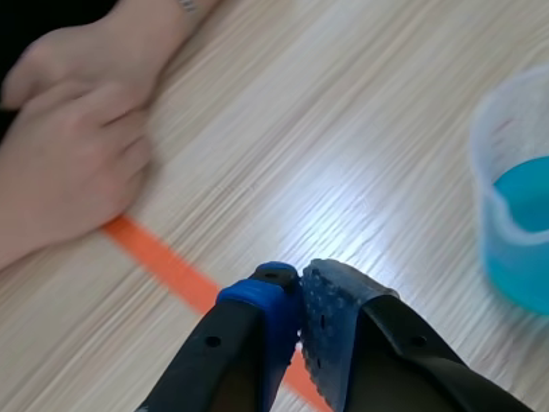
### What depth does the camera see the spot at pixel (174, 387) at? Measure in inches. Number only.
2.9

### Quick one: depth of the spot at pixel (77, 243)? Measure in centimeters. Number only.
36.2

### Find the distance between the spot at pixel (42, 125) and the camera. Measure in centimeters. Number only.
33.8

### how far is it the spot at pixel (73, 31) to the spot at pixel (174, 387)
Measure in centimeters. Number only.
40.0

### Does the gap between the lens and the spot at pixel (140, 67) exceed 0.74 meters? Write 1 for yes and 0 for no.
0

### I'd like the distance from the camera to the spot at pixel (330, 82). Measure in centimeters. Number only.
39.2

